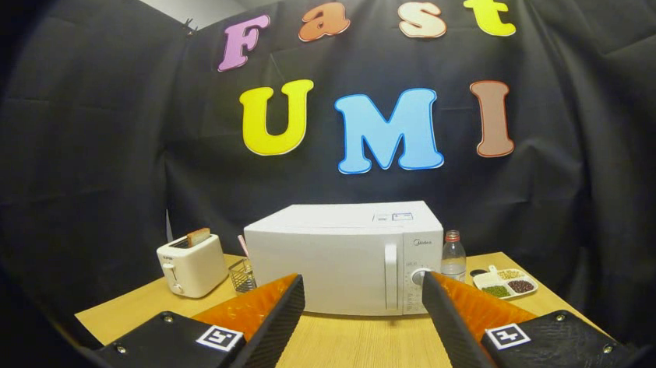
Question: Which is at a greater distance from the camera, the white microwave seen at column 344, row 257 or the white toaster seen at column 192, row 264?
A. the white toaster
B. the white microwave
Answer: A.

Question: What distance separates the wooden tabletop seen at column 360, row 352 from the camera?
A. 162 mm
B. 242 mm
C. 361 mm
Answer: C.

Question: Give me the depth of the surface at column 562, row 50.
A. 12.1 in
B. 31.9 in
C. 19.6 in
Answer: C.

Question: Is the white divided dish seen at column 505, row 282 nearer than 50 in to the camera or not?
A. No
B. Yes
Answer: B.

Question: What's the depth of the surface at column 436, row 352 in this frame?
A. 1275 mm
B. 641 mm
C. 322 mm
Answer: C.

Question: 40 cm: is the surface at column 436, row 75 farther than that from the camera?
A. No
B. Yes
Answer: B.

